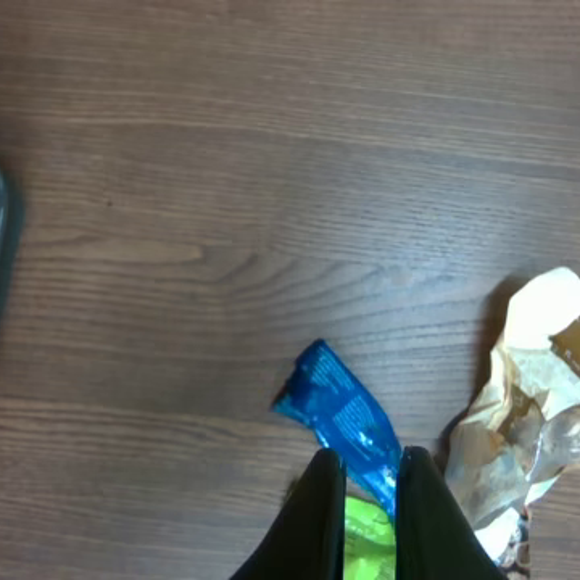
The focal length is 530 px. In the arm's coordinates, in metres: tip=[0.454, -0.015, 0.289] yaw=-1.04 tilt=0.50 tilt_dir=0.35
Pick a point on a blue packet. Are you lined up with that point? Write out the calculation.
Blue packet: at (326, 400)
Where the gripper would land: (322, 353)
Error right in the picture ≈ 0.003 m
Error up in the picture ≈ -0.031 m
Picture right, in the arm's axes = (cos(yaw), sin(yaw)) = (cos(-1.04), sin(-1.04)) = (0.506, -0.862)
Picture up, in the arm's axes = (-sin(yaw), cos(yaw)) = (0.862, 0.506)
Move = error right × picture right + error up × picture up = 0.003 × (0.506, -0.862) + (-0.031) × (0.862, 0.506) = (-0.025, -0.018) m
New position = tip + move = (0.454, -0.015) + (-0.025, -0.018) = (0.429, -0.033) m
Length of the move = √((-0.025)² + (-0.018)²) = 0.031 m
Lined up (within 0.02 m)? 0.031 ≥ 0.02, so no
